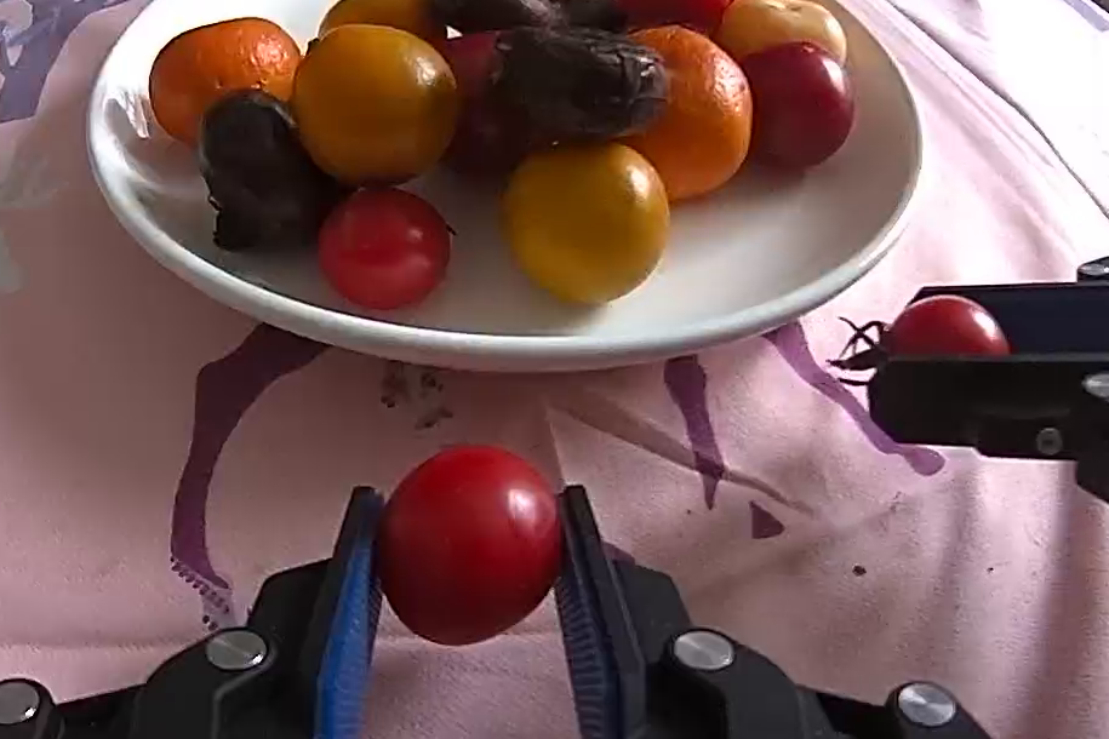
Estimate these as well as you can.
- the smooth red tomato at <466, 544> physical width: 2.9 cm.
- farther from lens, the smooth red tomato at <466, 544> or the plate: The plate.
